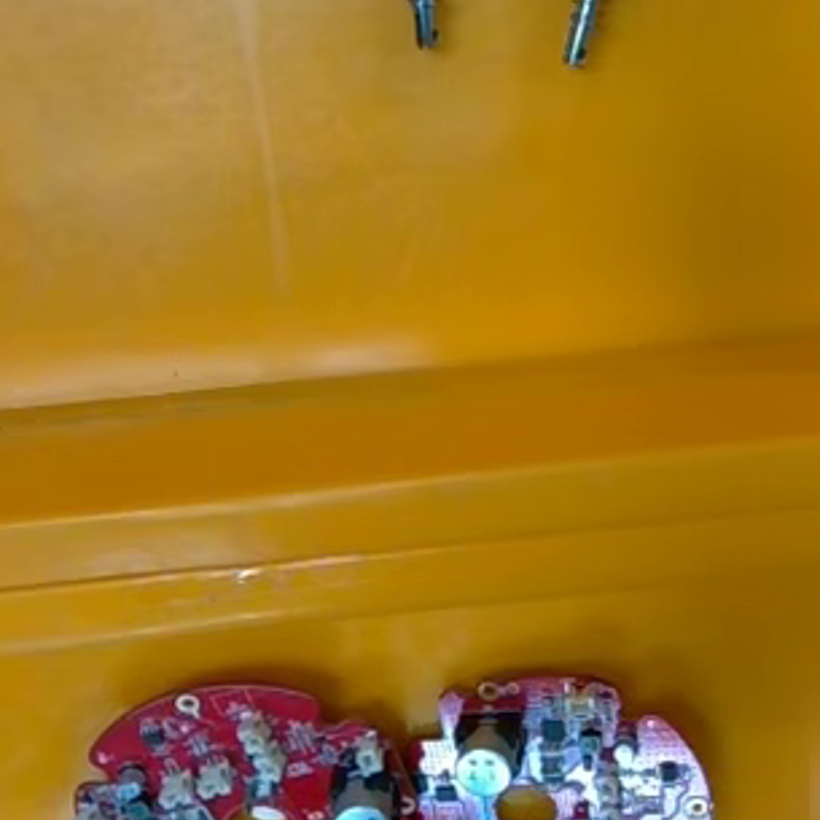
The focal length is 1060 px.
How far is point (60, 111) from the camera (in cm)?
24.5
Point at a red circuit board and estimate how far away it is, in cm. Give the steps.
Pixel: (256, 781)
Edges: (76, 797), (415, 797)
Size in the image = 415 − 76 = 339 px
Physical size ≈ 9.4 cm
Depth = focal length × physical size / size in the image = 1060 × 9.4 / 339 = 29.4 cm
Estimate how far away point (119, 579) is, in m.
0.216
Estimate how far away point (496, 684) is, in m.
0.297
